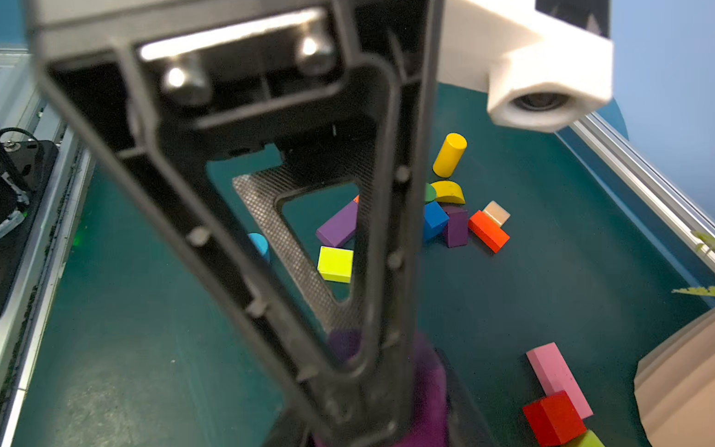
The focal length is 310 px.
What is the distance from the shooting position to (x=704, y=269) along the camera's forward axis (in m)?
0.41

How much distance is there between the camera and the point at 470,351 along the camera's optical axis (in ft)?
1.07

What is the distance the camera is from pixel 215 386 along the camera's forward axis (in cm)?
27.6

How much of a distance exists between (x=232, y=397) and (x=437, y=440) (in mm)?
251

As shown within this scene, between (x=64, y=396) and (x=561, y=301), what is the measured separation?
0.49m

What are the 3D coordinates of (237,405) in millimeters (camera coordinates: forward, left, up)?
(271, 97, -137)

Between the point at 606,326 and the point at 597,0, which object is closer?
the point at 597,0

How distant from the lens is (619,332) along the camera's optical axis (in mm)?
366

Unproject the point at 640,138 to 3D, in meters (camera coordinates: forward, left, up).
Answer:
(0.466, -0.454, 0.127)

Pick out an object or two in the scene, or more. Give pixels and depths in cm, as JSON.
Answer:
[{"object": "pink block", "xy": [557, 375], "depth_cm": 31.2}]

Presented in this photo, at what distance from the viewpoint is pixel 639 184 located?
428 millimetres

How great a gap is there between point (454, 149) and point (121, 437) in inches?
16.90

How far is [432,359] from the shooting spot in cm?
8.4

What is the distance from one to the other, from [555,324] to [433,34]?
39.6 cm

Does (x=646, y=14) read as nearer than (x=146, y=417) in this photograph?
No

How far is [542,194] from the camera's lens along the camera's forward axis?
481 millimetres

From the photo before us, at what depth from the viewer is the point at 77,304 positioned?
0.29m

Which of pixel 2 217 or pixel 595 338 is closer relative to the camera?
pixel 2 217
